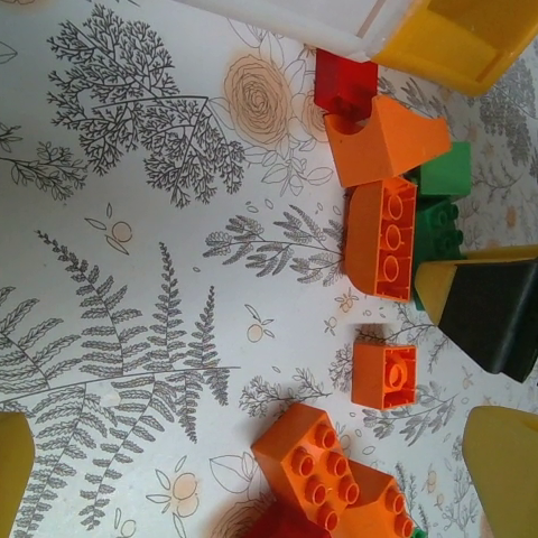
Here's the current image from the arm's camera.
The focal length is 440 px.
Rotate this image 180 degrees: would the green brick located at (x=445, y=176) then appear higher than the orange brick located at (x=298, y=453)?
no

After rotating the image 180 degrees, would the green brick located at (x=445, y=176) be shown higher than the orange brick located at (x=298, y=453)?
no

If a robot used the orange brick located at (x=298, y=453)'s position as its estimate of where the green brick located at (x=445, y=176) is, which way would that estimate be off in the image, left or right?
left

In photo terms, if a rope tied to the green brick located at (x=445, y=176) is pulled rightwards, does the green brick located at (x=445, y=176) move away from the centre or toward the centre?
away from the centre

